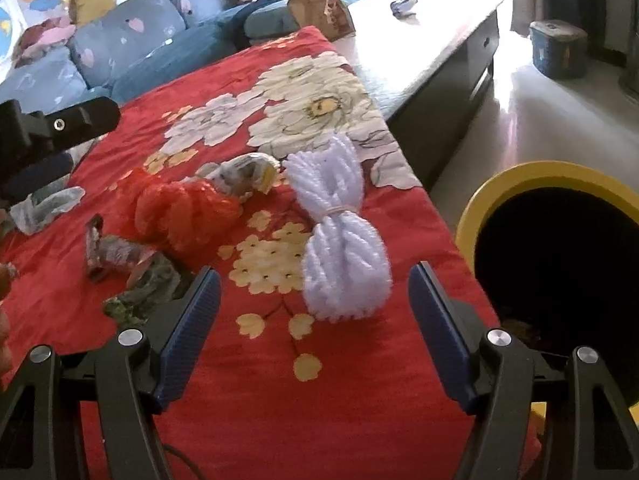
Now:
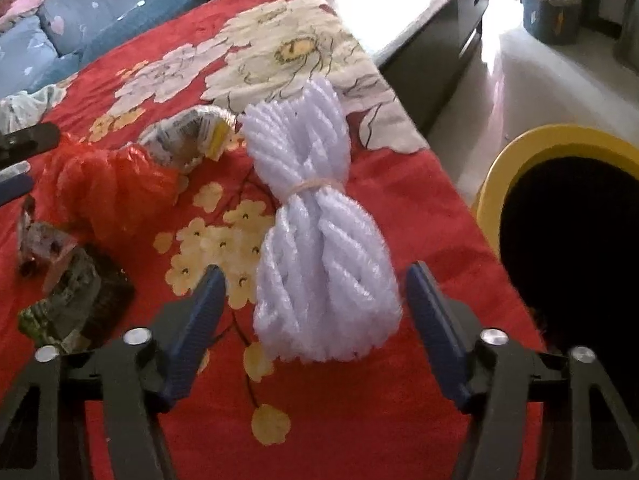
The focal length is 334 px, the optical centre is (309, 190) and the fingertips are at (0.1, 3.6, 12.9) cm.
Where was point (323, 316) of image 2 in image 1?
[346, 285]
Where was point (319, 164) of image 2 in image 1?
[342, 197]
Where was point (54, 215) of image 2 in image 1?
[129, 230]
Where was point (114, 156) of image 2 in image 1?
[189, 187]
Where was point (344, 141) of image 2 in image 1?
[359, 181]
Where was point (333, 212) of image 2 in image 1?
[352, 225]
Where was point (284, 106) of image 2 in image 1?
[316, 155]
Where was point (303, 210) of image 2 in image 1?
[332, 225]
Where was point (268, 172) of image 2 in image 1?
[307, 201]
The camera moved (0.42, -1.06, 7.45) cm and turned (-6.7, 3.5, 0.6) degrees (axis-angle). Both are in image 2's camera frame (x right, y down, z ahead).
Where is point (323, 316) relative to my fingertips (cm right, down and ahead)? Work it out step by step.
Same point in image 1: (346, 285)
Lens distortion: small
With the camera's turn undone = (346, 285) rotated by (6.7, -3.5, -0.6) degrees = (326, 243)
Disparity in y = 243 − 316 = -73 px
Pixels from centre = 243 − 190 = 53 px
Depth = (focal length × move down − pixels from centre × move ahead) ÷ disparity = (334 × (-1.06) − 53 × 7.45) ÷ (-73) = (-354.04 − 394.85) ÷ (-73) = -748.89 ÷ (-73) = 10.3 cm
Right of the camera ≈ 0.5 cm
Down from the camera ≈ 4.1 cm
From the fingertips = (right, down, depth) − fingertips = (0.5, 4.1, 10.3) − (0.1, 3.6, 12.9) = (0.4, 0.5, -2.6) cm
Between the fingers? maybe
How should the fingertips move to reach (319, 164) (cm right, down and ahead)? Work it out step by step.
Same point in image 1: (342, 197)
Lens distortion: small
With the camera's turn undone = (342, 197) rotated by (6.7, -3.5, -0.6) degrees = (321, 158)
Disparity in y = 158 − 164 = -6 px, too small to triangulate
Estimated depth ≈ 14.8 cm
Right of the camera = (x − centre x) × depth ÷ focal length = (319 − 309) × 14.8 ÷ 334 = 0.4 cm
Down from the camera = (y − centre y) × depth ÷ focal length = (164 − 190) × 14.8 ÷ 334 = -1.2 cm
From the fingertips = (right, down, depth) − fingertips = (0.4, -1.2, 14.8) − (0.1, 3.6, 12.9) = (0.3, -4.8, 1.9) cm
Between the fingers? no
